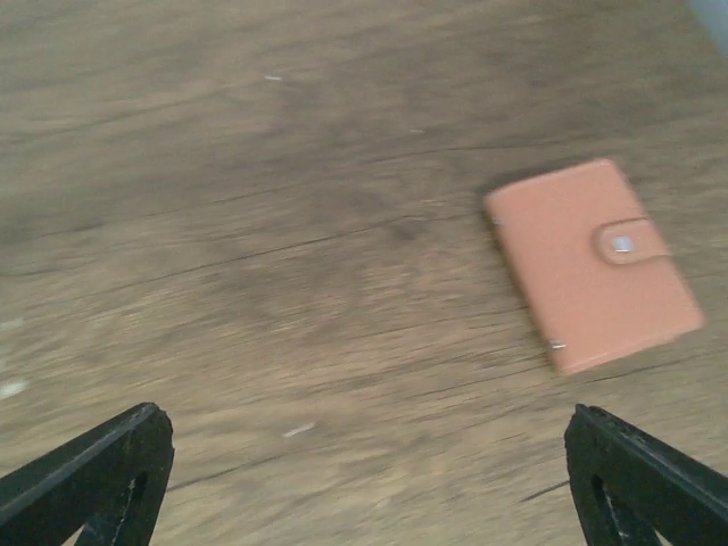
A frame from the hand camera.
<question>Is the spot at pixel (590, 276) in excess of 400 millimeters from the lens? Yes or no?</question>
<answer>no</answer>
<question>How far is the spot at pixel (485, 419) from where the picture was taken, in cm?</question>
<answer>22.8 centimeters</answer>
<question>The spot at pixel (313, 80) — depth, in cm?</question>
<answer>29.8 centimeters</answer>
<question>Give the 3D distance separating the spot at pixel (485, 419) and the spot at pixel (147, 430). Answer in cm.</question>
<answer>18.3 centimeters</answer>
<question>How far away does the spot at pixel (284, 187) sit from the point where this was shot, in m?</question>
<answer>0.272 meters</answer>
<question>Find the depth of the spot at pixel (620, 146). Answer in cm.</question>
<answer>28.0 centimeters</answer>
